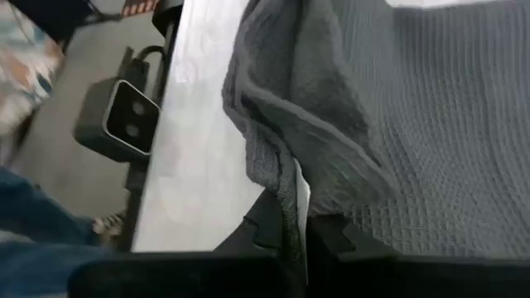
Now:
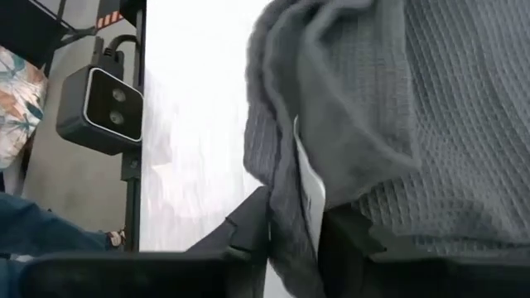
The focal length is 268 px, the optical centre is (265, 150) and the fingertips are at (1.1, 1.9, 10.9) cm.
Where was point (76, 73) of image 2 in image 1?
[103, 82]
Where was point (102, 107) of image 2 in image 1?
[121, 118]
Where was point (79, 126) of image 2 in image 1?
[97, 135]
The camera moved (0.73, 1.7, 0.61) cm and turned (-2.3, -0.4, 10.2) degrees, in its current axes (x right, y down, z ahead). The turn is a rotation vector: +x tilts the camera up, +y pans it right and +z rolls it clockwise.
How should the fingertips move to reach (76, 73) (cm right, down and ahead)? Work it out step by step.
In image 1: (103, 82)
Lens distortion: small
Corrected for the turn = (103, 82) rotated by (2.3, 0.4, -10.2) degrees = (94, 101)
Disparity in y = 101 - 73 = 28 px
Pixels from centre = 101 - 150 = -49 px
Depth = (focal length * move down - pixels from centre * move ahead) / disparity = (268 * 1.7 - (-49) * 0.61) / 28 = (455.6 - (-29.89)) / 28 = 485.49 / 28 = 17.3 cm
Right of the camera ~ -12.3 cm
Down from the camera ~ -5.1 cm
Offset = (right, down, depth) - fingertips = (-12.3, -5.1, 17.3) - (1.1, 1.9, 10.9) = (-13.4, -7.0, 6.4) cm
Between the fingers? no
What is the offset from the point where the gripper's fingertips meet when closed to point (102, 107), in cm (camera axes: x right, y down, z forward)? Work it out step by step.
In image 1: (121, 118)
Lens distortion: small
Corrected for the turn = (121, 118) rotated by (2.3, 0.4, -10.2) degrees = (119, 133)
Disparity in y = 133 - 107 = 26 px
Pixels from centre = 133 - 150 = -17 px
Depth = (focal length * move down - pixels from centre * move ahead) / disparity = (268 * 1.7 - (-17) * 0.61) / 26 = (455.6 - (-10.37)) / 26 = 465.97 / 26 = 17.9 cm
Right of the camera = (x - centre x) * depth / focal length = (102 - 265) * 17.9 / 268 = -10.9 cm
Down from the camera = (y - centre y) * depth / focal length = (107 - 150) * 17.9 / 268 = -2.9 cm
Offset = (right, down, depth) - fingertips = (-10.9, -2.9, 17.9) - (1.1, 1.9, 10.9) = (-12.0, -4.8, 7.0) cm
Between the fingers? no
